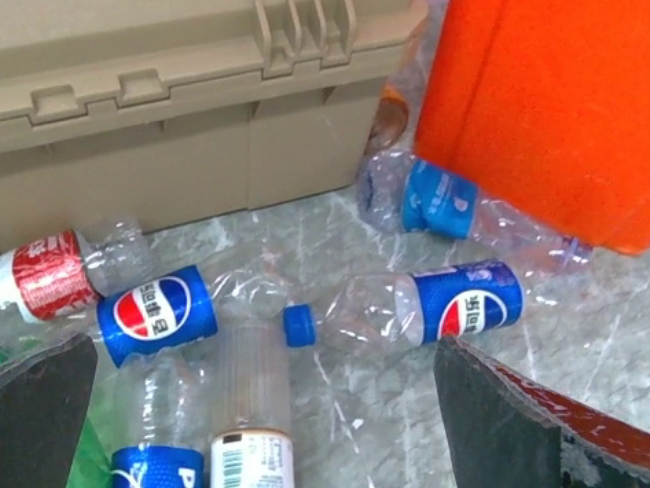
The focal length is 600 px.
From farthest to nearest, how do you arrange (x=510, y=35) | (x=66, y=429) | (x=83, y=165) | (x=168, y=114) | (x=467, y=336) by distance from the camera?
(x=467, y=336)
(x=510, y=35)
(x=83, y=165)
(x=168, y=114)
(x=66, y=429)

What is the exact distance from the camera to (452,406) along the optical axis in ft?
0.437

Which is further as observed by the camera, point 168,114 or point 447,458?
point 447,458

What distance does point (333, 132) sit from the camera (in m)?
0.470

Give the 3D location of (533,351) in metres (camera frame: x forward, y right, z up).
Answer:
(0.477, 0.165, -0.085)

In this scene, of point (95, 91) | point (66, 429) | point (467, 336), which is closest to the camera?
point (66, 429)

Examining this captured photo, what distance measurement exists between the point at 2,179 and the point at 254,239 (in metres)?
0.205

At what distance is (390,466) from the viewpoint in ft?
1.341

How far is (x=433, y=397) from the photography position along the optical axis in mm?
443

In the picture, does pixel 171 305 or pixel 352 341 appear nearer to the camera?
pixel 171 305

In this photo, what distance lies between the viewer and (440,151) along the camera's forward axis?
1.798 ft

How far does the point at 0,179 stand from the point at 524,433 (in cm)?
38.1

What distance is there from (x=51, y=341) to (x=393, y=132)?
1.169 feet

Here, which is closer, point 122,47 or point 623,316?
point 122,47

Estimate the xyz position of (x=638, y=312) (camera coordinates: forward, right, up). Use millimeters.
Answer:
(510, 262, -58)

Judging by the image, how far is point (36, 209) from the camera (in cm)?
41.4

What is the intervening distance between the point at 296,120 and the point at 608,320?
304 millimetres

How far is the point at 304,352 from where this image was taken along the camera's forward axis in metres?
0.453

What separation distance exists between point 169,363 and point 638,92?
0.366 meters

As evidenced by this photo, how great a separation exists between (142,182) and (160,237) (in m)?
0.074

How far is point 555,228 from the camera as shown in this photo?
21.69 inches

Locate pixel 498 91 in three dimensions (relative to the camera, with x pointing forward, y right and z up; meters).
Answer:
(0.471, 0.132, 0.117)

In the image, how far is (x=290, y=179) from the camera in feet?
1.651
